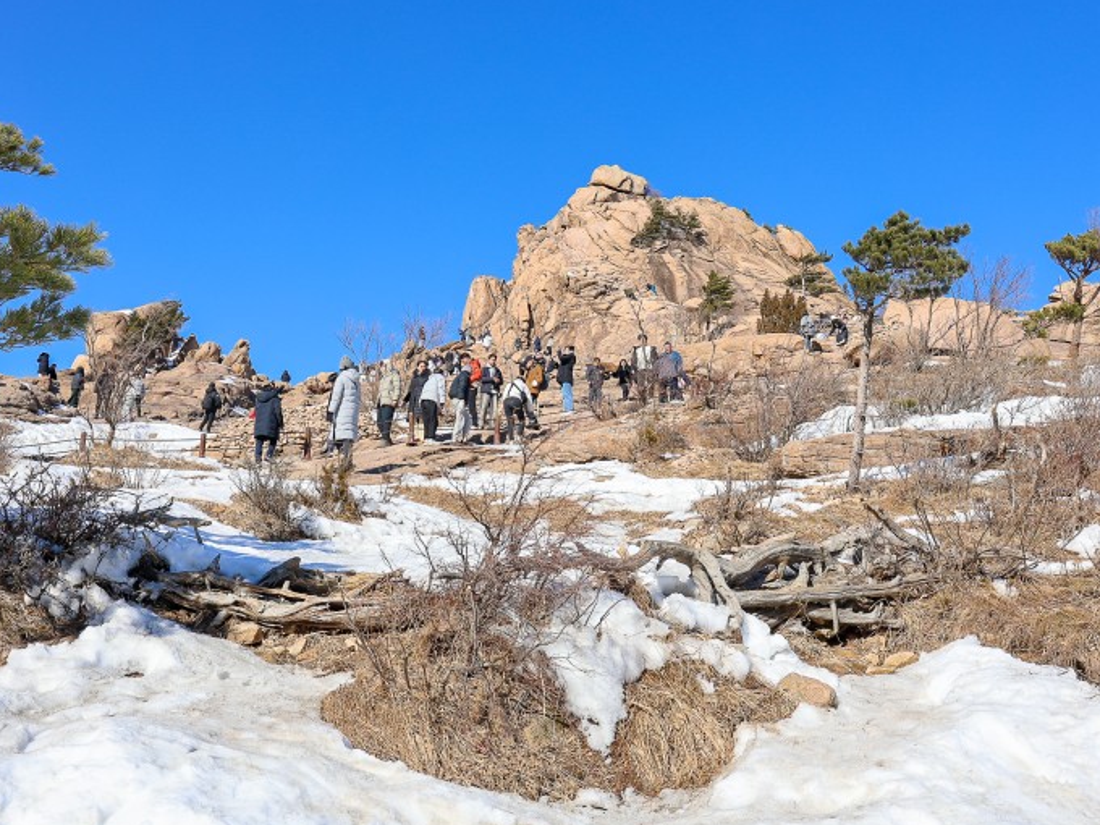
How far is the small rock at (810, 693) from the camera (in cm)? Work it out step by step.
Endpoints: (778, 683), (836, 700)
Physical size ~ 35.4 cm
Apparent size = sqrt((836 - 778)**2 + (700 - 683)**2) = 60 px
Focal length ~ 1010 px
Depth = focal length * physical size / apparent size = 1010 * 35.4 / 60 = 595.9 cm
